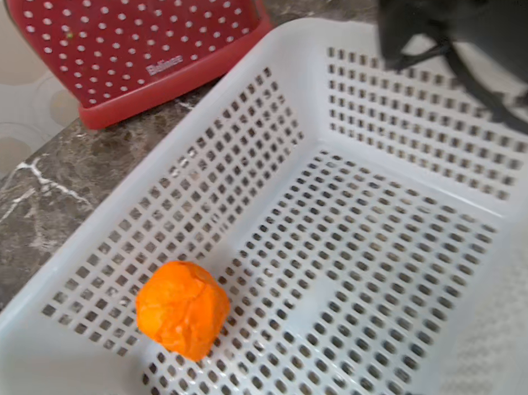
If this photo were cut into a left photo and a right photo, which one, left or right, would the basket at <399, 235> mostly be missing from?
[A] right [B] left
[B] left

Compared with the right side of the image, does the left side show more or less of the orange at <182, 301>?
[A] more [B] less
[A] more

